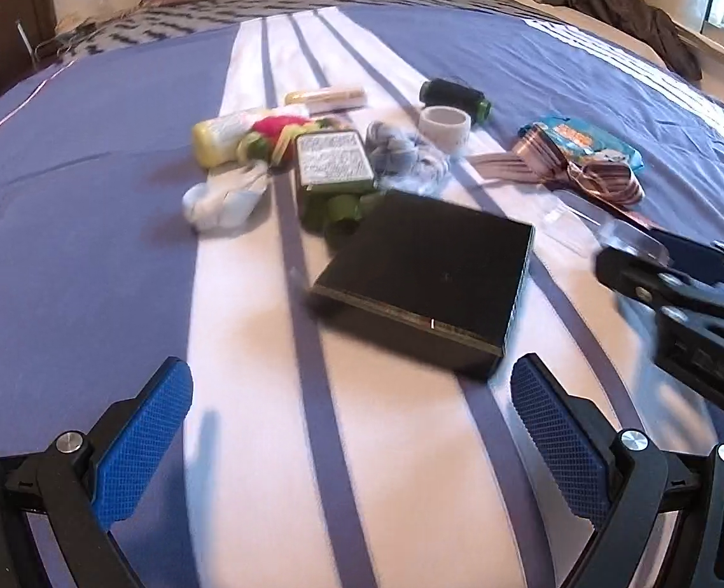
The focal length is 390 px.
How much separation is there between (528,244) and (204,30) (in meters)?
0.785

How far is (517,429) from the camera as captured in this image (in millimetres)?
119

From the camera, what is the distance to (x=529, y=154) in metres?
0.193

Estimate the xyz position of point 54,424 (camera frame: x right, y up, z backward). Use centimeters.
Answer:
(-12.0, -5.6, -11.4)

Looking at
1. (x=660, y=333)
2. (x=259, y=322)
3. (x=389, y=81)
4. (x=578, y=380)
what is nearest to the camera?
(x=660, y=333)

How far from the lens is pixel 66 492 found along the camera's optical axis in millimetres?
50

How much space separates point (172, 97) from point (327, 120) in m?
0.214

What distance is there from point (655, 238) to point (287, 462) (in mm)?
194

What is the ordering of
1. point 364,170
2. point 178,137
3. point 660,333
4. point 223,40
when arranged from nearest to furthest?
1. point 660,333
2. point 364,170
3. point 178,137
4. point 223,40

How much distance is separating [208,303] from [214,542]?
3.80 inches

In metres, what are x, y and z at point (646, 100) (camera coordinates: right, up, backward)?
(0.395, 0.250, -0.383)

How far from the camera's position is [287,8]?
28.49 inches

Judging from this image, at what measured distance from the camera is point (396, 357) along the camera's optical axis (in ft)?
0.459

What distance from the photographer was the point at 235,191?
0.186 metres

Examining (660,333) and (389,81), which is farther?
(389,81)

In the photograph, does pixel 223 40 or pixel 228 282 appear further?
pixel 223 40

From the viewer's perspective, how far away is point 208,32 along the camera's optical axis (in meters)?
0.566

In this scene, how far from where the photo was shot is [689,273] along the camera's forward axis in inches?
5.53

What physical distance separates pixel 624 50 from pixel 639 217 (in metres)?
0.836

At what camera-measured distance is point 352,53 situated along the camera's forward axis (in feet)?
1.312

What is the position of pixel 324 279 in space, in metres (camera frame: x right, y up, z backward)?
(-0.013, 0.005, -0.140)

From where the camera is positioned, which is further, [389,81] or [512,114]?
[389,81]

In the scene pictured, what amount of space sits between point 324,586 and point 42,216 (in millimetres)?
271
